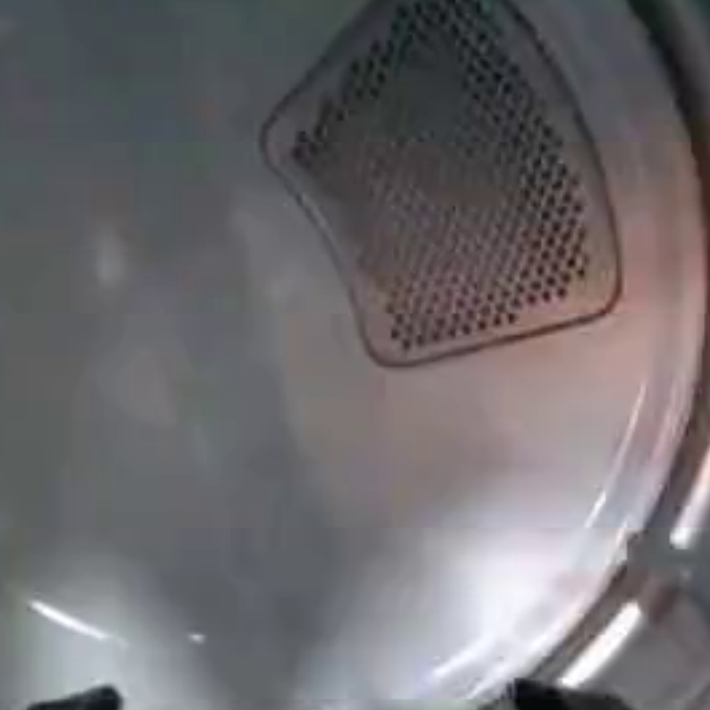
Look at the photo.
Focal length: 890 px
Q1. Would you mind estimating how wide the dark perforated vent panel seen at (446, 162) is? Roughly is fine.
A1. Approx. 6 in.

